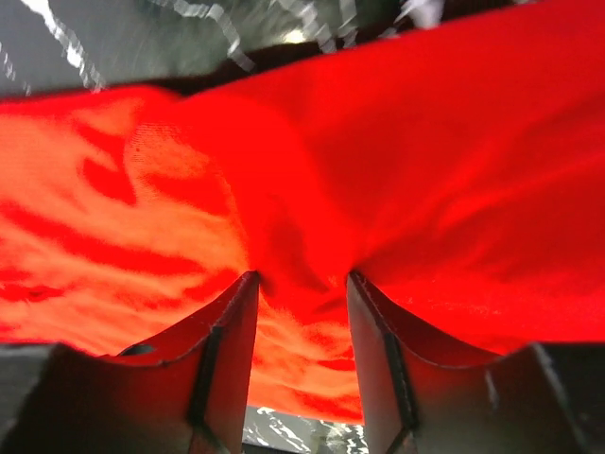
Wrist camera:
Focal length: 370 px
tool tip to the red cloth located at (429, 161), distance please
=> That's about 7.0 cm.
